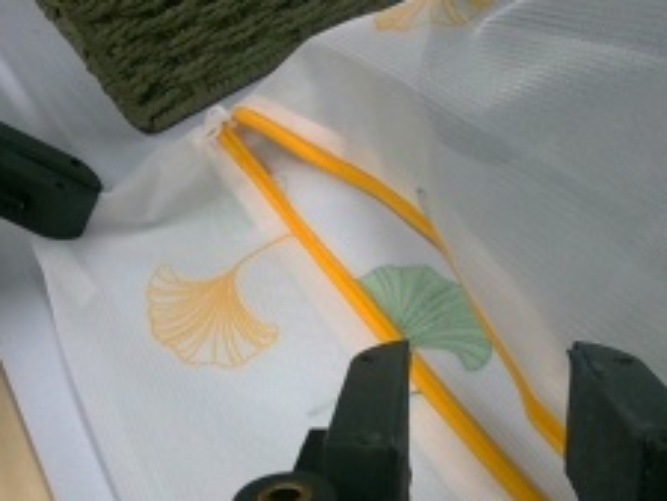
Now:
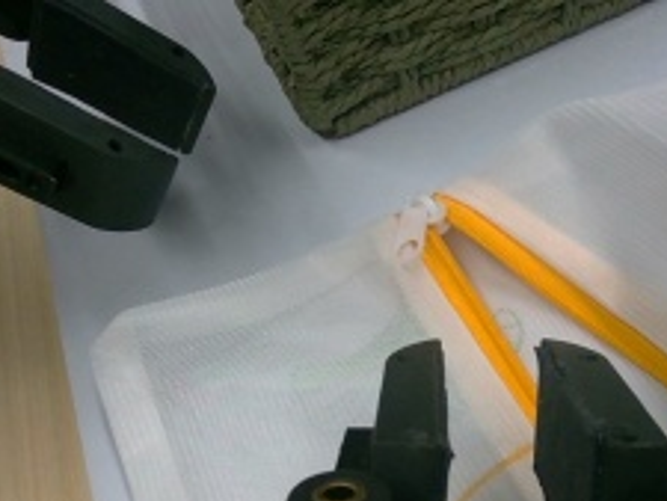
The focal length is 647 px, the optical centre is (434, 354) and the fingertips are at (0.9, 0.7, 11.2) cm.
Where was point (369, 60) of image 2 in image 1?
[166, 76]
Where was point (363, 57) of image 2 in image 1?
[162, 74]
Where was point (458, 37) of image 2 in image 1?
[226, 55]
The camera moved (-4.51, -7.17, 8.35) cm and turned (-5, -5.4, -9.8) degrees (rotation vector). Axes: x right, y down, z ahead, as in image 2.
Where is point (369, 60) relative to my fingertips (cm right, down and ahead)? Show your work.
Same point in image 1: (166, 76)
Lens distortion: small
Corrected for the turn = (166, 76) rotated by (5, 5.4, 9.8) degrees = (280, -21)
Parallax in x = 280 - 369 = -89 px
Pixels from centre = 280 - 434 = -154 px
Depth = (focal length * move right - pixels from centre * move ahead) / parallax = (647 * (-4.51) - (-154) * 8.35) / (-89) = (-2917.97 - (-1285.9)) / (-89) = -1632.07 / (-89) = 18.3 cm
Right of the camera = (x - centre x) * depth / focal length = (369 - 434) * 18.3 / 647 = -1.8 cm
Down from the camera = (y - centre y) * depth / focal length = (60 - 354) * 18.3 / 647 = -8.3 cm
Offset = (right, down, depth) - fingertips = (-1.8, -8.3, 18.3) - (0.9, 0.7, 11.2) = (-2.7, -9.0, 7.1) cm
Would closing now pinch that exact spot? no
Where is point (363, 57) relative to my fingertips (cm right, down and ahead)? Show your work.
Same point in image 1: (162, 74)
Lens distortion: small
Corrected for the turn = (162, 74) rotated by (5, 5.4, 9.8) degrees = (277, -24)
Parallax in x = 277 - 363 = -86 px
Pixels from centre = 277 - 434 = -157 px
Depth = (focal length * move right - pixels from centre * move ahead) / parallax = (647 * (-4.51) - (-157) * 8.35) / (-86) = (-2917.97 - (-1310.95)) / (-86) = -1607.02 / (-86) = 18.7 cm
Right of the camera = (x - centre x) * depth / focal length = (363 - 434) * 18.7 / 647 = -2.1 cm
Down from the camera = (y - centre y) * depth / focal length = (57 - 354) * 18.7 / 647 = -8.6 cm
Offset = (right, down, depth) - fingertips = (-2.1, -8.6, 18.7) - (0.9, 0.7, 11.2) = (-3.0, -9.3, 7.5) cm
Would closing now pinch that exact spot? no
